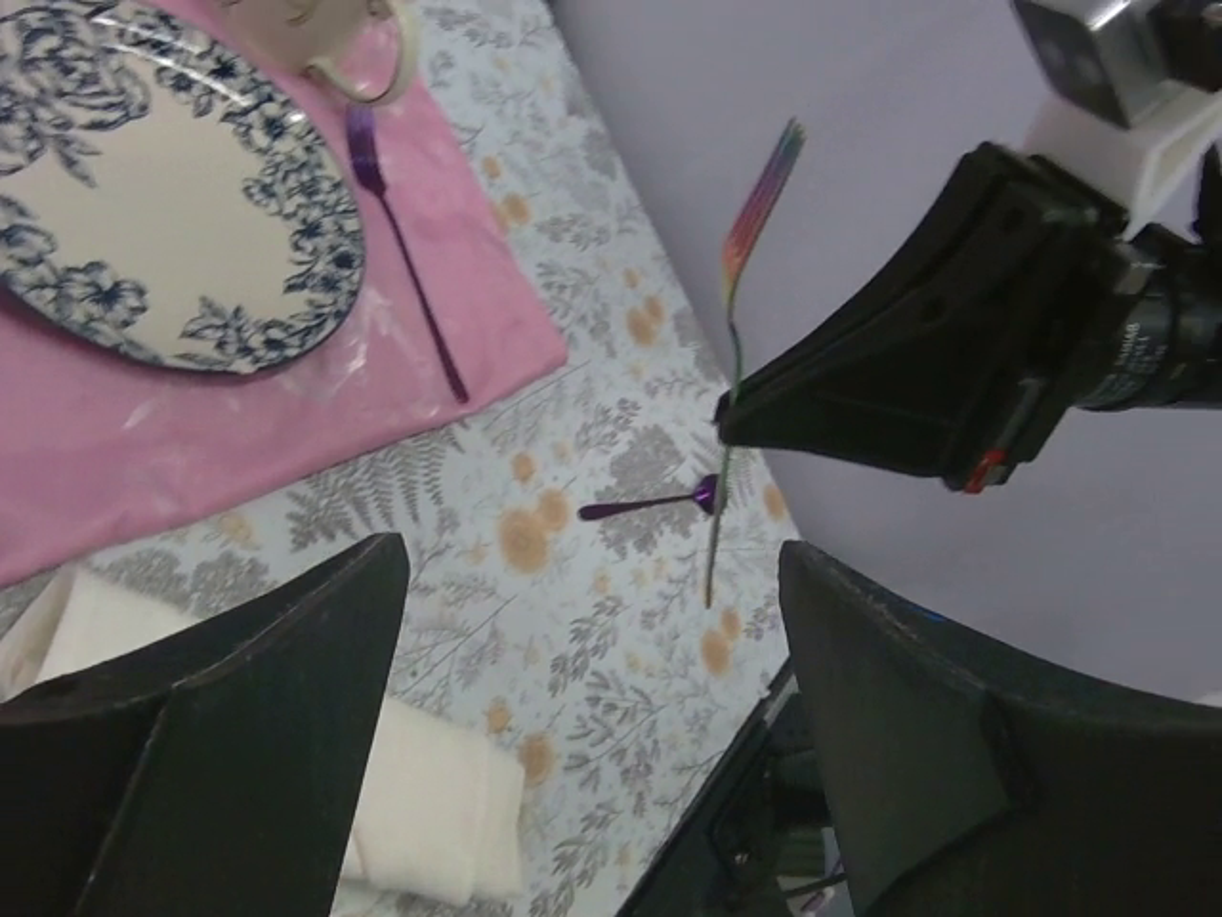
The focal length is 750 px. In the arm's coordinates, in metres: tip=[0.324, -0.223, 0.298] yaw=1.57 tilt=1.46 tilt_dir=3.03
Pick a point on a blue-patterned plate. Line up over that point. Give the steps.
Blue-patterned plate: pixel (180, 220)
Going straight down, the gripper lands at: (133, 732)
Offset right in the image ≈ -0.056 m (as if seen from straight overhead; perspective puts the point's pixel right of the landing spot)
Offset up in the image ≈ 0.252 m
Image right, in the arm's axes = (cos(yaw), sin(yaw)) = (cos(1.57), sin(1.57)) = (0.001, 1.000)
Image up, in the arm's axes = (-sin(yaw), cos(yaw)) = (-1.000, 0.001)
Move = offset right × image right + offset up × image up = -0.056 × (0.001, 1.000) + 0.252 × (-1.000, 0.001) = (-0.252, -0.056) m
Goal = tip + move = (0.324, -0.223) + (-0.252, -0.056) = (0.072, -0.279) m
Distance to move = √((-0.252)² + (-0.056)²) = 0.258 m
Lined up before moving (within 0.02 m)? 0.258 ≥ 0.02, so no
